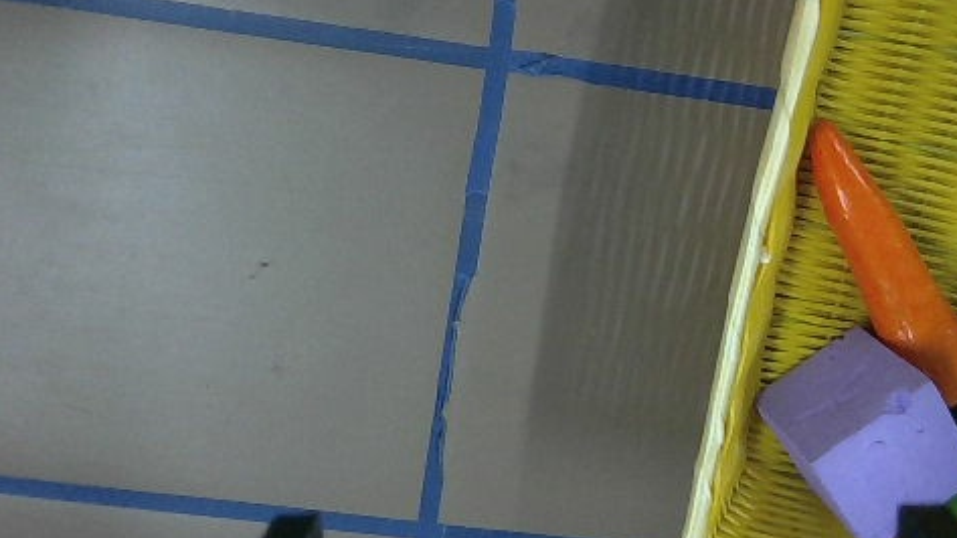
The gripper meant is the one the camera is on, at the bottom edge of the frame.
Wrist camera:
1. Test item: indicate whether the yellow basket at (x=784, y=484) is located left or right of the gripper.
Right
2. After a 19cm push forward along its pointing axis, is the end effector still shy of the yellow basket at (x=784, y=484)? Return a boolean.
True
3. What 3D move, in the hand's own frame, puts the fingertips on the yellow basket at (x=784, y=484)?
Right: 10.5cm; down: 11.0cm; forward: 27.8cm
